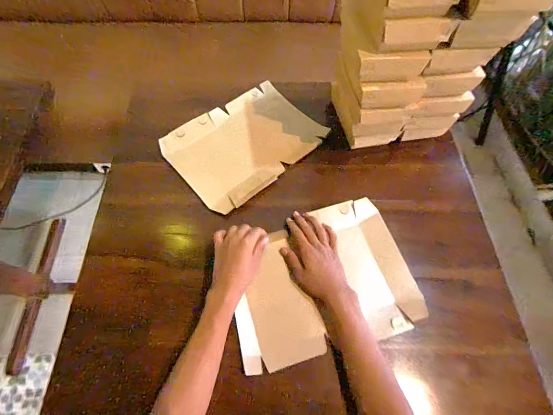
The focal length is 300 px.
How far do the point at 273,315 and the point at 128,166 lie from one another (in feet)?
1.36

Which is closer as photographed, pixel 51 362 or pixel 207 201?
pixel 51 362

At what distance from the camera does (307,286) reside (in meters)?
0.55

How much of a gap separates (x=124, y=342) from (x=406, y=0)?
0.61 m

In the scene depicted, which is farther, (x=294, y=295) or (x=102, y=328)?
(x=294, y=295)

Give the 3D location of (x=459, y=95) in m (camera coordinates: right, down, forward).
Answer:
(0.334, -0.205, 0.557)

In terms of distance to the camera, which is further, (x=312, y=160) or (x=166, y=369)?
(x=312, y=160)

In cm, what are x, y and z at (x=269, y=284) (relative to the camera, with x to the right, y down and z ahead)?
(-1.2, 14.2, 55.7)

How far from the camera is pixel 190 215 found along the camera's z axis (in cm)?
60.6

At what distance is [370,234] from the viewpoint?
59.4cm

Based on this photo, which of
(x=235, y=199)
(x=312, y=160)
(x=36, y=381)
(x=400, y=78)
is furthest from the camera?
(x=312, y=160)

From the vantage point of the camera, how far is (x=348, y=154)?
0.69 m

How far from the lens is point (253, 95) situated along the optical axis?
76.7cm

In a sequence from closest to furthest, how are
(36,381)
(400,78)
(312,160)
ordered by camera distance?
(36,381), (400,78), (312,160)

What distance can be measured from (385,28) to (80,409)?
0.65 m

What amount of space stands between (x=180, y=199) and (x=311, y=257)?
289 millimetres

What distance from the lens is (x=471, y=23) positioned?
42.3 centimetres

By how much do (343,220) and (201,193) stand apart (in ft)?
0.98

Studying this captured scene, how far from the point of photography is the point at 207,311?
468mm

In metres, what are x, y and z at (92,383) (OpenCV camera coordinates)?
(-0.243, 0.232, 0.402)

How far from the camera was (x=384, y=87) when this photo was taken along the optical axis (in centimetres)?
51.0

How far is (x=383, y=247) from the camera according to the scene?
0.57 metres

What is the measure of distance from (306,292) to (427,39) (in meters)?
0.45
